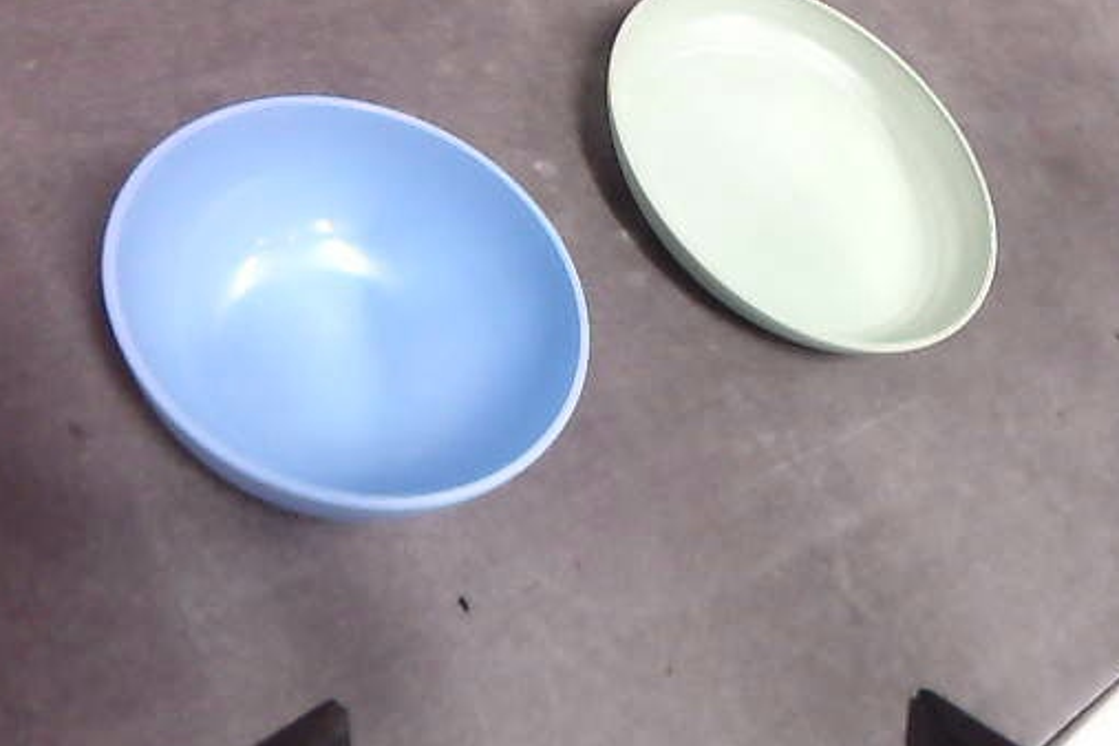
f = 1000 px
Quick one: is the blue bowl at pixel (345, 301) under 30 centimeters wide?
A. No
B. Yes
B.

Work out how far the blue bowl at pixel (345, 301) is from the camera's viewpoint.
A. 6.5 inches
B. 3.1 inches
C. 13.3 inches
C.

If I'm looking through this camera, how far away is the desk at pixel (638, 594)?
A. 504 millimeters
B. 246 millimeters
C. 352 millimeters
C.

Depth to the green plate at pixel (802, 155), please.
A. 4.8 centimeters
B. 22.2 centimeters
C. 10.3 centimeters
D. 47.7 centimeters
D.

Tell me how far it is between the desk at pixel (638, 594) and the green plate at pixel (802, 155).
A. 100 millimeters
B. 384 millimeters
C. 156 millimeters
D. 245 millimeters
D.

